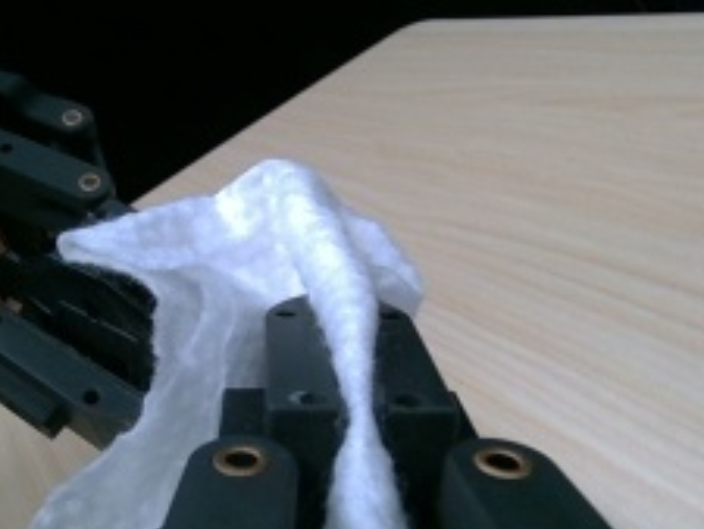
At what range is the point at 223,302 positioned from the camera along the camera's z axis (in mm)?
115

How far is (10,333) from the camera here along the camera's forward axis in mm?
126

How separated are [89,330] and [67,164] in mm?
41

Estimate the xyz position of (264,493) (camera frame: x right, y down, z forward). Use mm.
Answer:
(-8, 21, 62)

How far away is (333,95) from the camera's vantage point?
1.863 feet

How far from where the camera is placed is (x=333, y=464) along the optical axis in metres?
0.077

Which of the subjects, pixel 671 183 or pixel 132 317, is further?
pixel 671 183

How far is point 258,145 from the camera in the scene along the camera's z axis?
0.536 metres

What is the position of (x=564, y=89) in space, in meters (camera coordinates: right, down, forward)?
(0.126, -0.105, 0.436)

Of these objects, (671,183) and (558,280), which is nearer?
(558,280)

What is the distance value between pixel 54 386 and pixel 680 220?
10.53 inches

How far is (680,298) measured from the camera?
268 mm

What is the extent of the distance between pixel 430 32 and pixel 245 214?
523mm

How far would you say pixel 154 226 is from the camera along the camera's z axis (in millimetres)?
125

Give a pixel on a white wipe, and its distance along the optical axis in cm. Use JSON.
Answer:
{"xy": [289, 261], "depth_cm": 12.0}

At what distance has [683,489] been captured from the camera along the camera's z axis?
0.677ft

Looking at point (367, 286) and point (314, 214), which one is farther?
point (314, 214)

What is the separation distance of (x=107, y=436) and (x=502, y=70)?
1.410 ft
